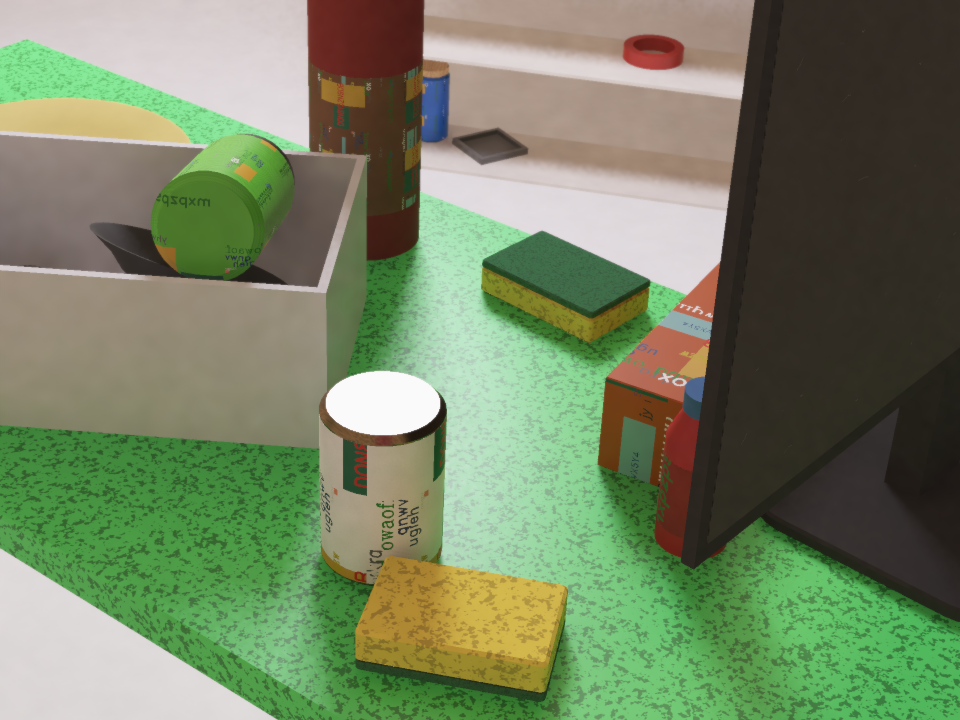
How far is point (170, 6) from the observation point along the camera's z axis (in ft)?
12.520

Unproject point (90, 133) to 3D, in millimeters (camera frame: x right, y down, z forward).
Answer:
(-345, -201, 1504)

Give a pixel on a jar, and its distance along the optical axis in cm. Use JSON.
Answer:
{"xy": [223, 207], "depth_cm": 108.0}

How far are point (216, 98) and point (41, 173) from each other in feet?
7.204

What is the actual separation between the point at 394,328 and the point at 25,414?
279 millimetres

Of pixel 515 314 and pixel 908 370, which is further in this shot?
pixel 515 314

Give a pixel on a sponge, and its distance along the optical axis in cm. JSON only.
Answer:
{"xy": [462, 628], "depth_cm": 93.9}

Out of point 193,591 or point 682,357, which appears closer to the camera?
point 193,591

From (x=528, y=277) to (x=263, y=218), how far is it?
259 mm

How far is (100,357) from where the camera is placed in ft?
3.610

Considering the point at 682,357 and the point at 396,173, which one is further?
the point at 396,173

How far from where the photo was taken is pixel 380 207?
1.322 meters

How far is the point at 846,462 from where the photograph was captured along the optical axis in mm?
1120

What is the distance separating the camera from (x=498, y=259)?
4.260 feet

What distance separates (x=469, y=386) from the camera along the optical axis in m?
1.197

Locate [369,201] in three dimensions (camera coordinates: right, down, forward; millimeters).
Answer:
(-86, -123, 1317)

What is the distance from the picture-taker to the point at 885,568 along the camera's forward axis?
102.8 centimetres

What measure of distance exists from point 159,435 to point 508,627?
0.313m

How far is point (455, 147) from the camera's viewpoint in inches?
127.53
